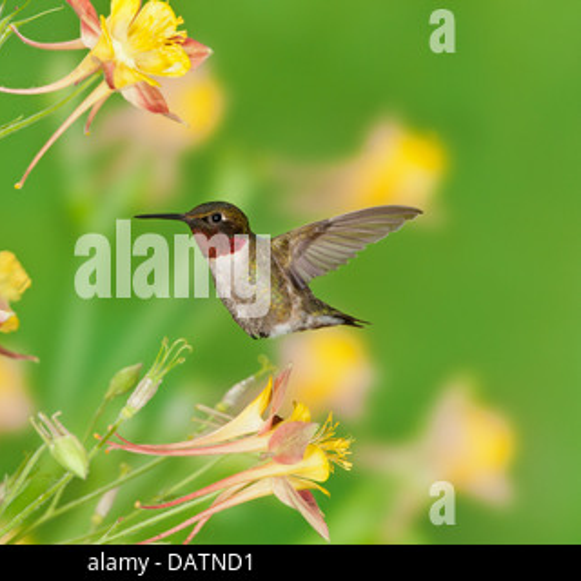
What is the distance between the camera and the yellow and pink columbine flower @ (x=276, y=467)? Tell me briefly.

41 centimeters, roughly.

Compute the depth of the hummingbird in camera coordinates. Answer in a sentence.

The hummingbird sits about 43 centimeters away.

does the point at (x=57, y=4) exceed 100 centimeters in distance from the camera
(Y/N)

N

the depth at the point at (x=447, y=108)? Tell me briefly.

Looks like 45 centimeters.

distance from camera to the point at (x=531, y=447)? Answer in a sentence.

The camera is 46 centimeters from the point at (x=531, y=447).

